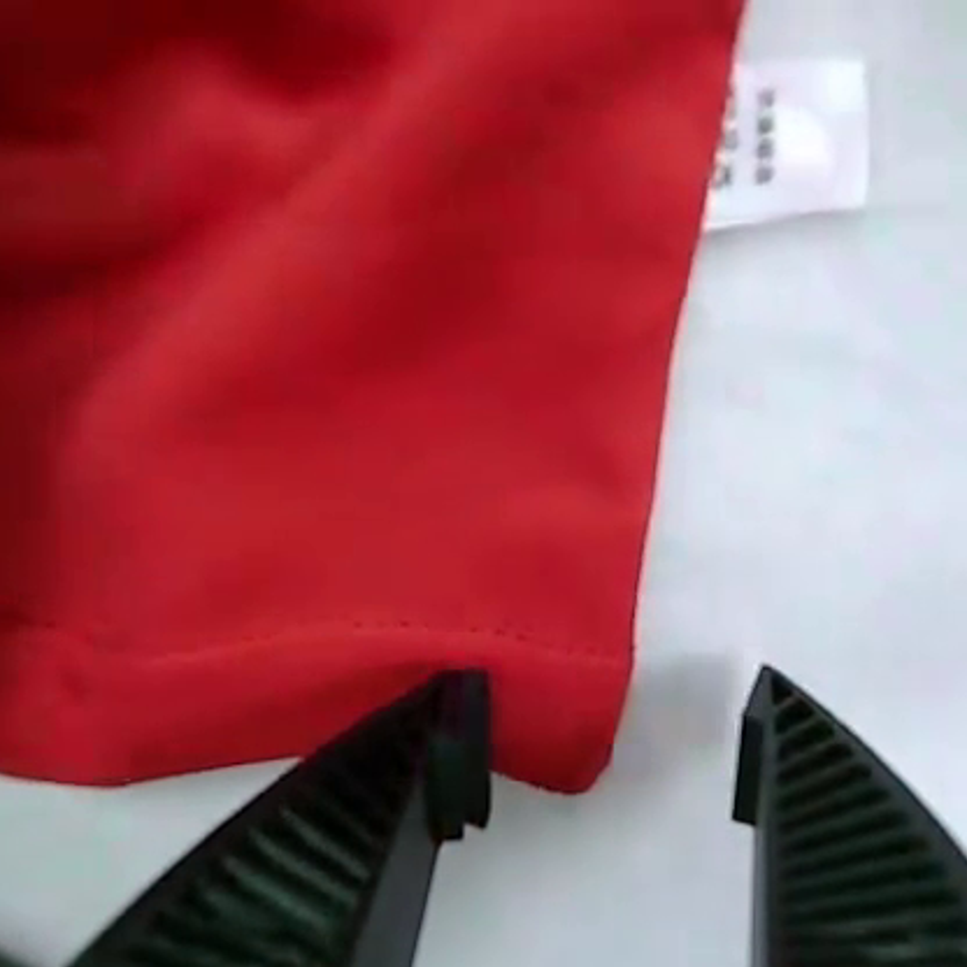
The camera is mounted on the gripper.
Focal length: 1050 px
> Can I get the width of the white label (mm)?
Looks like 15 millimetres.
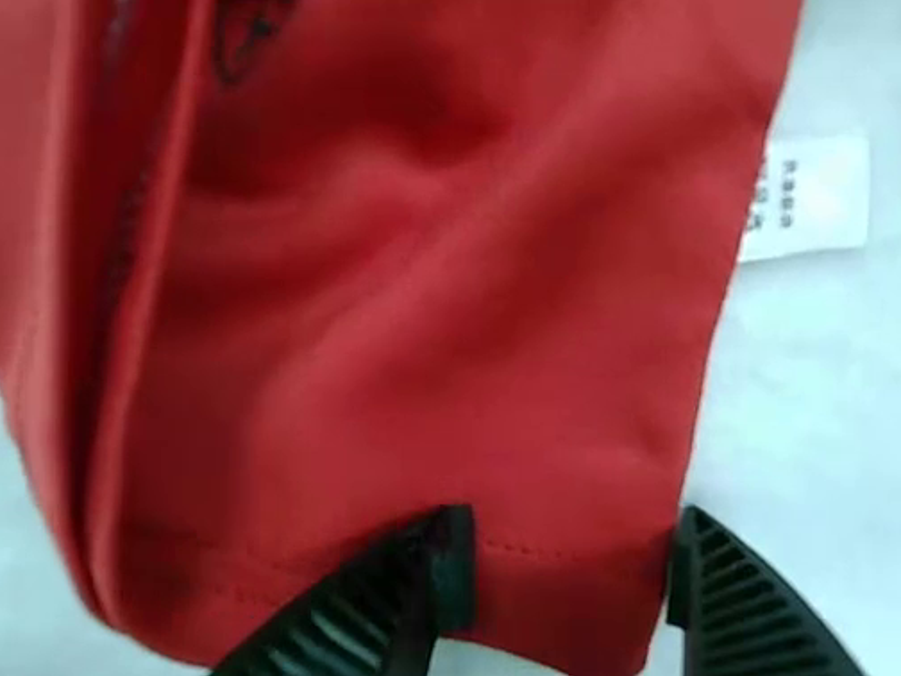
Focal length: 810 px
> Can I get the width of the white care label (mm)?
Looks like 14 millimetres.
